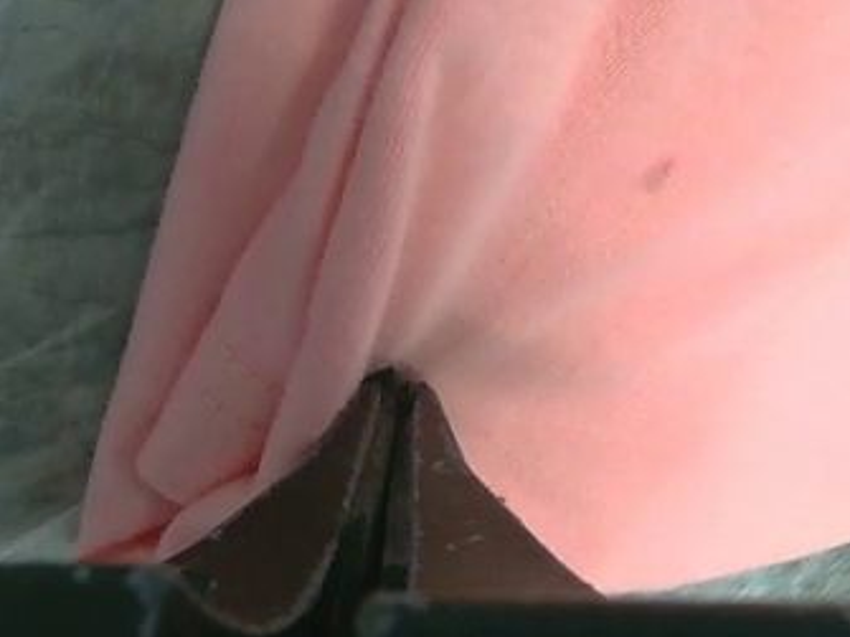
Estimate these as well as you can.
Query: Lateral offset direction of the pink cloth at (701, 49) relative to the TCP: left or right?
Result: Right.
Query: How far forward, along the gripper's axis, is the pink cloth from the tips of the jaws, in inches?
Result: 1.2in.
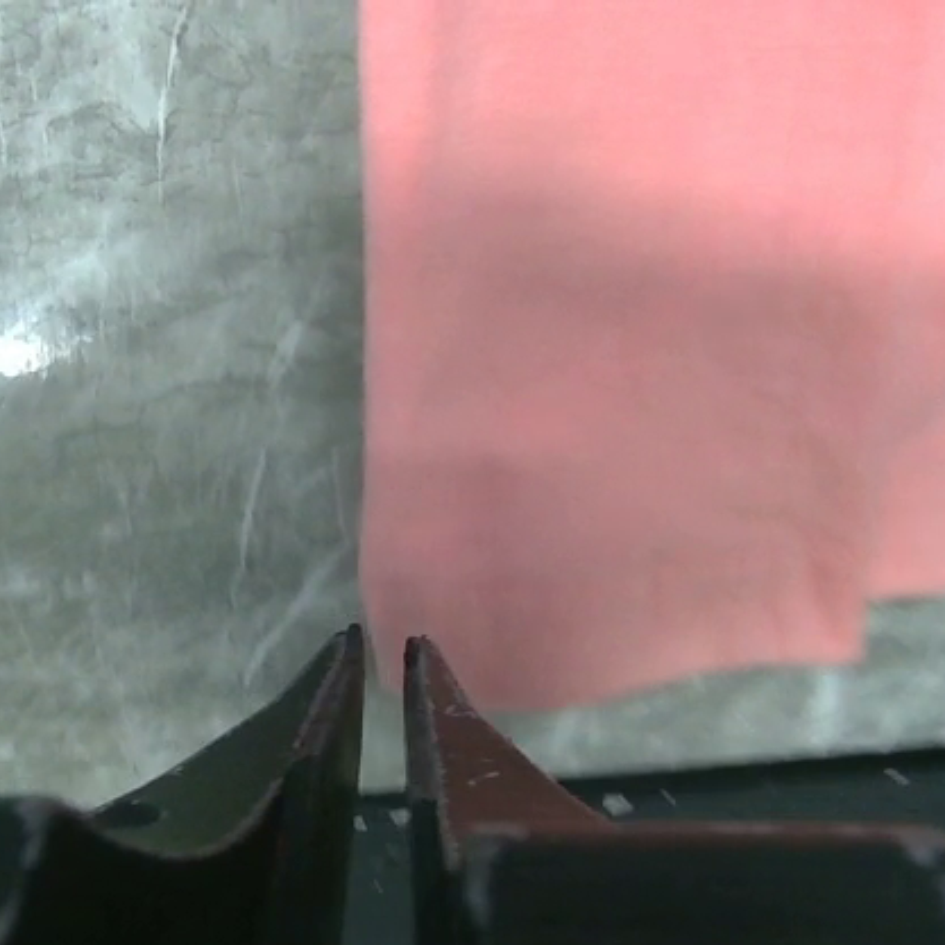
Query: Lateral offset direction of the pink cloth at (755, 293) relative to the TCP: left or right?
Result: Right.
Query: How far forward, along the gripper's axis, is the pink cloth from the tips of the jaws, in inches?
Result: 2.4in.
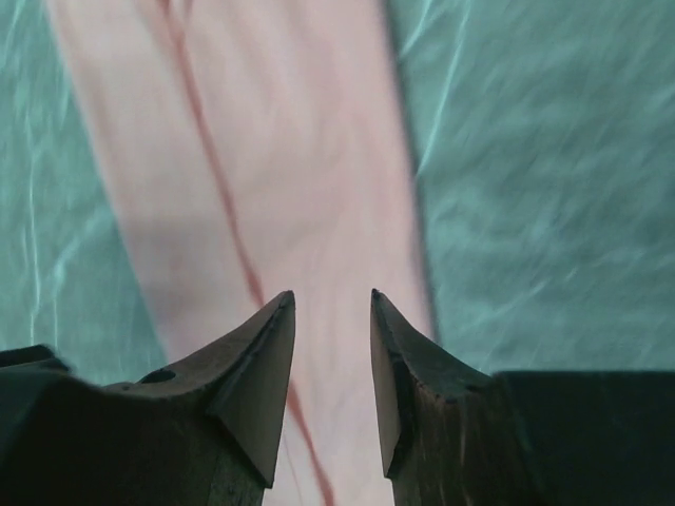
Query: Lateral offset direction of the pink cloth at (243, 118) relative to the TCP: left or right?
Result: Left.
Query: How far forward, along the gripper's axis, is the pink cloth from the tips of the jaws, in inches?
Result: 5.7in.
